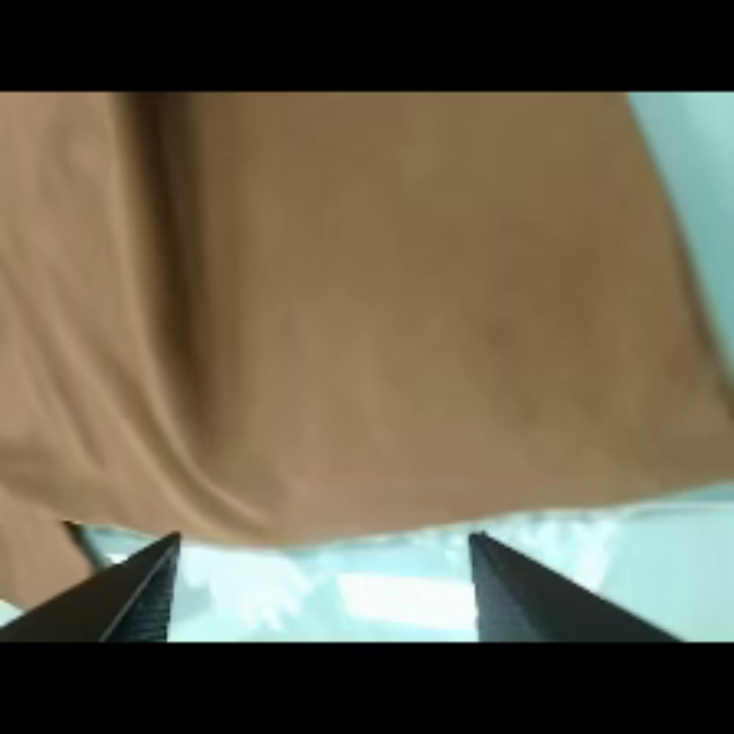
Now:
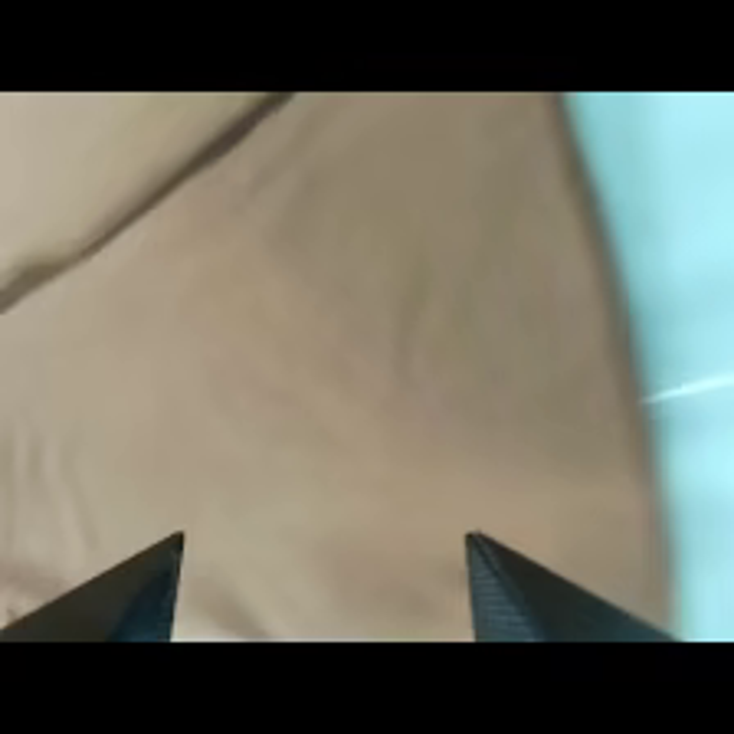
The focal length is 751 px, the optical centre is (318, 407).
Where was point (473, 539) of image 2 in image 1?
on the gripper
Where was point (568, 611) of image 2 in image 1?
on the gripper
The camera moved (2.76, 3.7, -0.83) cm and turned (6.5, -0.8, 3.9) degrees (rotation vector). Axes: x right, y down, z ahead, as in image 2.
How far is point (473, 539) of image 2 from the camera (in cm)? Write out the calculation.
Same point in image 1: it moves with the camera, so can't triangulate
Depth ≈ 19.1 cm
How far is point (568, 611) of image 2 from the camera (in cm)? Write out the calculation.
Same point in image 1: it moves with the camera, so can't triangulate
Depth ≈ 14.4 cm
